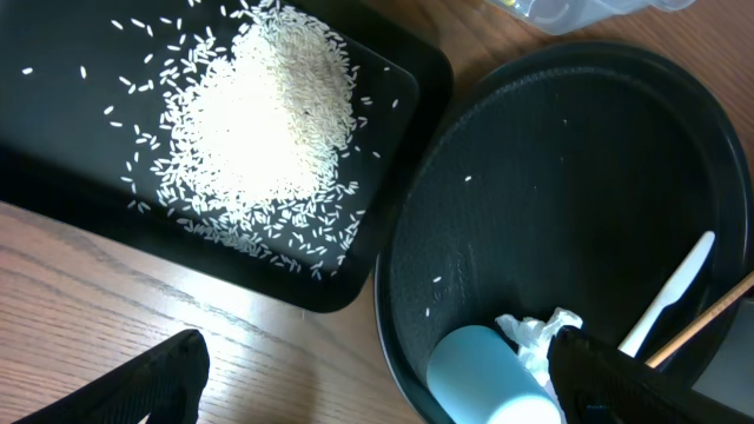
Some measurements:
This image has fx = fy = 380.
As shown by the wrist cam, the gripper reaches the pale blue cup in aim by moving down.
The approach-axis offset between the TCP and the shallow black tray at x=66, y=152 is 15.6 cm.
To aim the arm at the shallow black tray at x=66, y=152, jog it 19.4 cm left and 0.2 cm up.
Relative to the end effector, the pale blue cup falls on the right.
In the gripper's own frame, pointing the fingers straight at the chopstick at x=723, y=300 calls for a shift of 32.9 cm right and 16.3 cm down.
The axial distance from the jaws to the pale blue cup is 9.7 cm.
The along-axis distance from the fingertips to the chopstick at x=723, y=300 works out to 21.8 cm.
